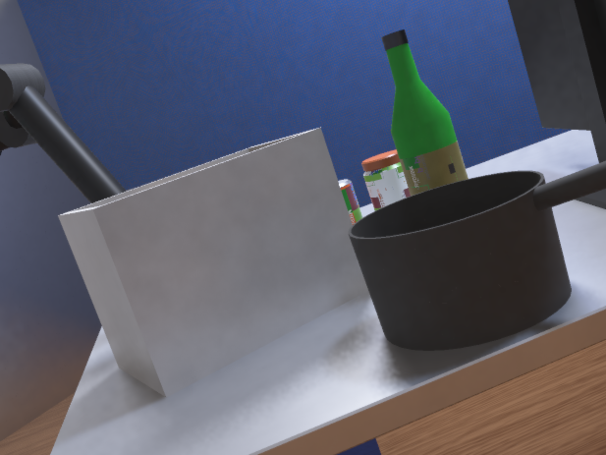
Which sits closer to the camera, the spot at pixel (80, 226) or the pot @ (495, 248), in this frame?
the pot @ (495, 248)
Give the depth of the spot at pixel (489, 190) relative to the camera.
0.743 metres
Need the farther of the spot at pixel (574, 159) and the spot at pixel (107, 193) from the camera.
the spot at pixel (574, 159)
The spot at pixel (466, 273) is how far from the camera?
0.587 metres
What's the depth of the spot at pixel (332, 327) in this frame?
0.777 metres
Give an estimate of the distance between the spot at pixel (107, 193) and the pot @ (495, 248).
0.656 metres
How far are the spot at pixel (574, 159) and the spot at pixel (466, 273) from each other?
0.777 metres
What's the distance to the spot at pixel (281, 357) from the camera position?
0.738 metres
